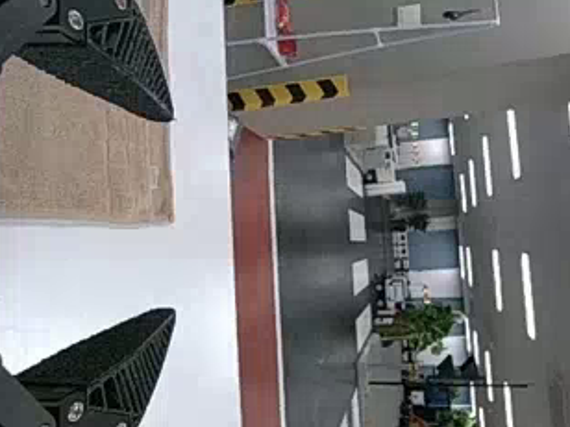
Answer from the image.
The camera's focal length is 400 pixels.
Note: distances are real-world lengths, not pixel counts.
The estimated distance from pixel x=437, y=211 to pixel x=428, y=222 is 0.4m.
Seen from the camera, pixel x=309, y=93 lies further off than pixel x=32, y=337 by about 1.9m.
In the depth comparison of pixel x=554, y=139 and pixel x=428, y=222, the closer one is pixel x=554, y=139.
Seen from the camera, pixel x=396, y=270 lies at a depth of 11.6m.
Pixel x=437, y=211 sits 11.3m from the camera.
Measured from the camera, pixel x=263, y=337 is 3.1m away.
